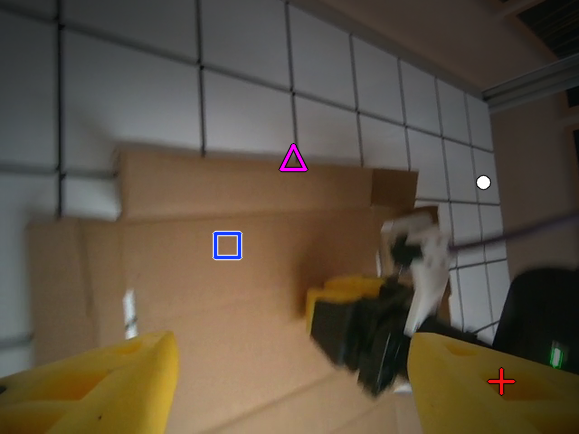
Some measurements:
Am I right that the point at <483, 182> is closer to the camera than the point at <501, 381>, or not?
No.
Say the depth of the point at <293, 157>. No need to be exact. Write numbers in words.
Three hundred forty-nine millimetres.
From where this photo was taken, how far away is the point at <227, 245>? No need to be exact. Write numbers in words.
Two hundred ninety-two millimetres.
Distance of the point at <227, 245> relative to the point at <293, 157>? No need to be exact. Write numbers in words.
One hundred thirteen millimetres.
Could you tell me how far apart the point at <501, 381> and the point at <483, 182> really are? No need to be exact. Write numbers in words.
Six hundred thirty-six millimetres.
